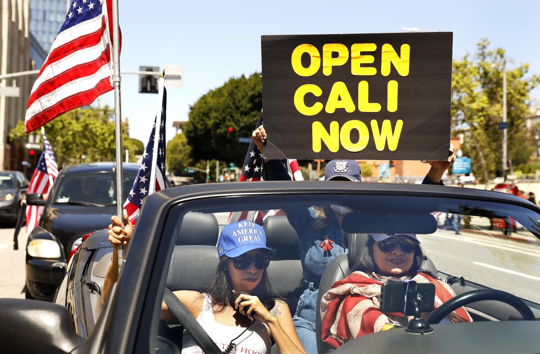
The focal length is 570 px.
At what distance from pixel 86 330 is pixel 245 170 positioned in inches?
129

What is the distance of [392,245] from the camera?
203cm

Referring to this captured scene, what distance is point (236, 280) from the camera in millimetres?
1933

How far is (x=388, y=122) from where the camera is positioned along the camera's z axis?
122 inches

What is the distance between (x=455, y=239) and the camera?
7.47 feet

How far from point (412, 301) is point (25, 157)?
68573 mm

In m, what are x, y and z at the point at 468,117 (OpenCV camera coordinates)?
(10.13, -3.03, 28.89)

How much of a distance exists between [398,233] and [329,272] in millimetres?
307

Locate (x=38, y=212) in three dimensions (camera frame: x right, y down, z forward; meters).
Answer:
(-4.09, 0.64, 10.04)

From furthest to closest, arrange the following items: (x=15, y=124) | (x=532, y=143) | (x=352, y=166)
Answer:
(x=532, y=143) → (x=15, y=124) → (x=352, y=166)

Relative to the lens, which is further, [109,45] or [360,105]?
[109,45]

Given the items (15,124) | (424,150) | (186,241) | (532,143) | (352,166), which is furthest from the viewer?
(532,143)

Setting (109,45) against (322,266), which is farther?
(109,45)

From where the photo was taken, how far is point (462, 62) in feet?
95.2

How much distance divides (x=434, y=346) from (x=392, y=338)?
122mm

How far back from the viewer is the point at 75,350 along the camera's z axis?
144cm

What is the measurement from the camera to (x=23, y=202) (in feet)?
28.3

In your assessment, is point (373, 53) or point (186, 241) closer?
point (186, 241)

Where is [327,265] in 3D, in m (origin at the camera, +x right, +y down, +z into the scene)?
(0.22, 0.33, 2.14)

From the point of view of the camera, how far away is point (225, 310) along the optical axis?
1.89m

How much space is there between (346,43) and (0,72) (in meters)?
51.7

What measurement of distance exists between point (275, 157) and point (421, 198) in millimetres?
1250

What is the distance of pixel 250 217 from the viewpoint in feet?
6.65
